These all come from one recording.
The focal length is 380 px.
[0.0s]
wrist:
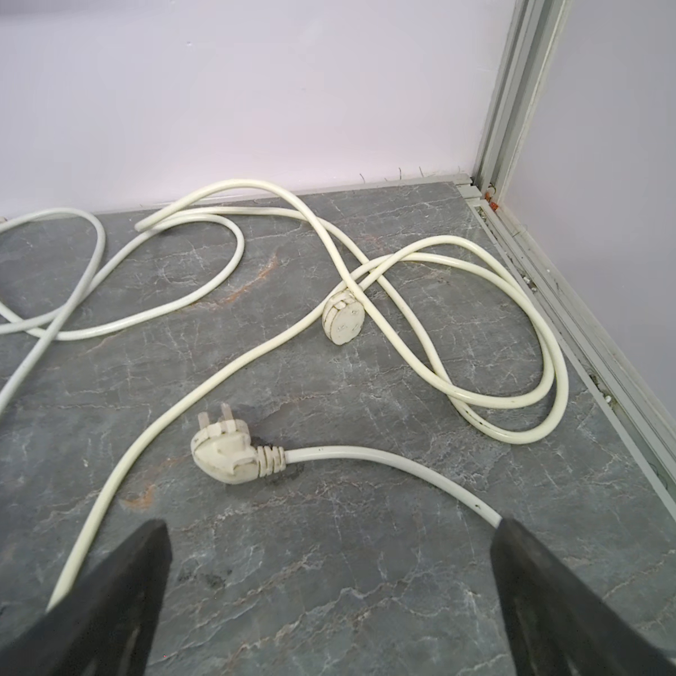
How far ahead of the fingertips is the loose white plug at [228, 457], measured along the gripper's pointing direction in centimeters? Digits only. 10.3
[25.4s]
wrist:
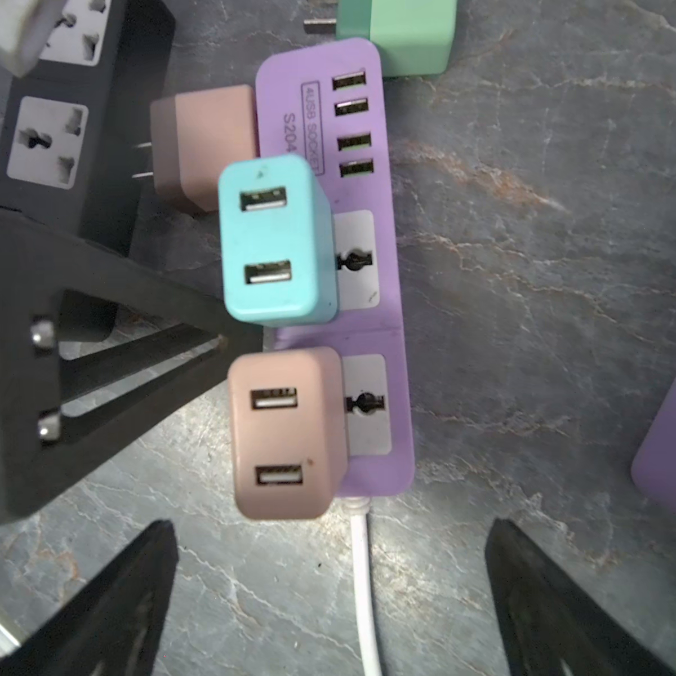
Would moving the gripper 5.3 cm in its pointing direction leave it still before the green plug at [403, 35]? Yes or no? Yes.
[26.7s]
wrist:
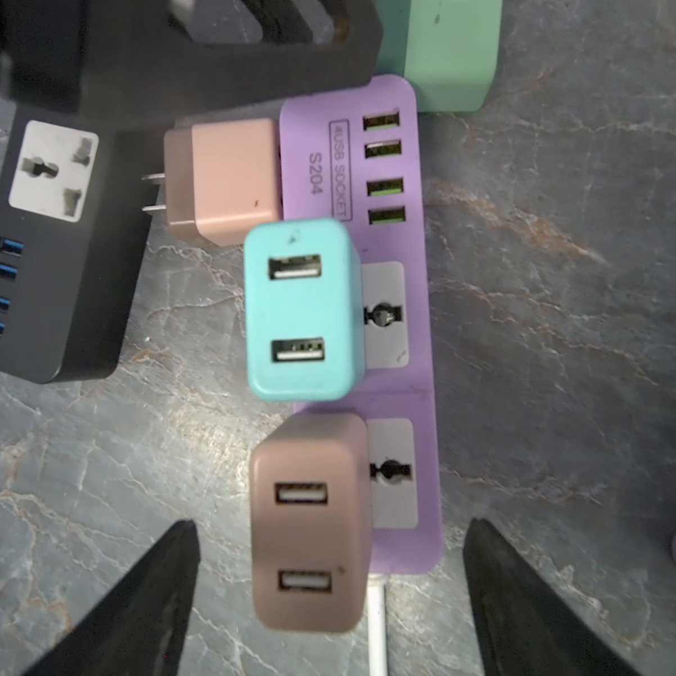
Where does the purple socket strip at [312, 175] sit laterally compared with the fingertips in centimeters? left 0.4
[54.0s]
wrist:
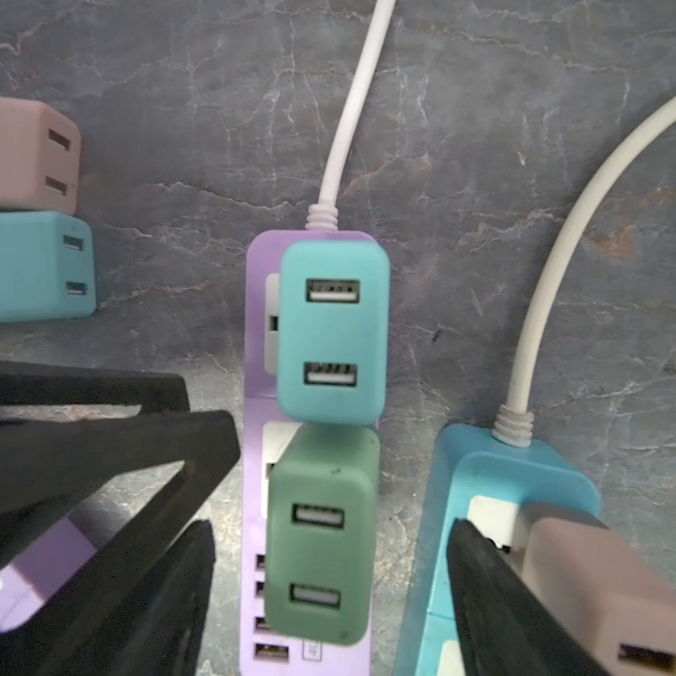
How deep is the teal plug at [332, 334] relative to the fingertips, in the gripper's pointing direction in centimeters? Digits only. 1.6
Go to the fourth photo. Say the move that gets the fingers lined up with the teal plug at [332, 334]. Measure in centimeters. right 0.2; up 4.6
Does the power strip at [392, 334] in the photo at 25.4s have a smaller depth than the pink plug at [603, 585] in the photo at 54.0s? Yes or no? No.
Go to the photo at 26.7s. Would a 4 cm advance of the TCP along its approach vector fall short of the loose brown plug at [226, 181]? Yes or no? Yes.
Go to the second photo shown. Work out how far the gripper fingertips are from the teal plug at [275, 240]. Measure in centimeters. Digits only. 7.3
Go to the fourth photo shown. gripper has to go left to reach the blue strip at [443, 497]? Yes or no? No.
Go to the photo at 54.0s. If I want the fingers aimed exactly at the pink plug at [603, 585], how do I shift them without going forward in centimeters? right 6.5; down 0.3
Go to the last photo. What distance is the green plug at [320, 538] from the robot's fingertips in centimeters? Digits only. 0.6
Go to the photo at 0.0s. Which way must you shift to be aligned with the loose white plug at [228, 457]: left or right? left
